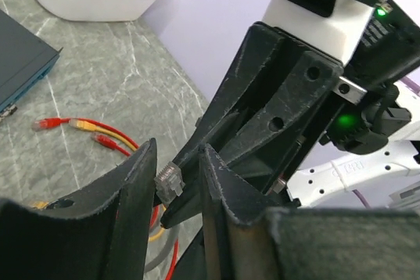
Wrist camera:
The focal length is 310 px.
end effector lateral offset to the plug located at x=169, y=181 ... Left 4 mm
